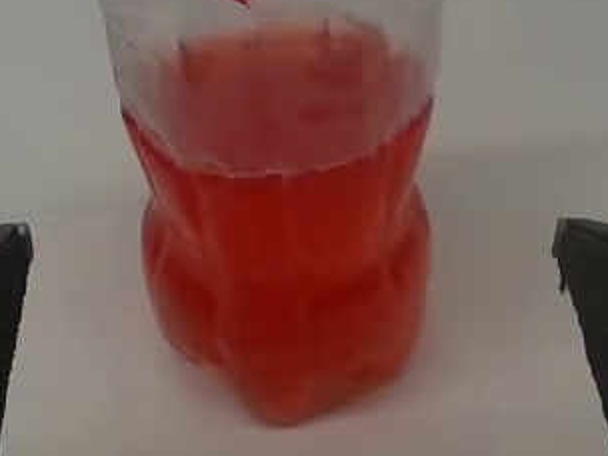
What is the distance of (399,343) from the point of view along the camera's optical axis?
0.17m

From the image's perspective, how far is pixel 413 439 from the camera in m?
0.16

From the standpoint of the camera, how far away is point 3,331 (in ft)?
0.29

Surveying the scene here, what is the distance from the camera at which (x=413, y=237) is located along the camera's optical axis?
164 mm

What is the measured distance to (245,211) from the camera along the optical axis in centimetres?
13.4

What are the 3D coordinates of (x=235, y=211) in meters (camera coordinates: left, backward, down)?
(0.012, -0.135, -0.003)

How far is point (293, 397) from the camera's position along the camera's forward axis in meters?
0.16

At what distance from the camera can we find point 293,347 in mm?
151

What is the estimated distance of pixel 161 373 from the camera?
0.18m

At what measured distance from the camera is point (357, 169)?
0.438ft
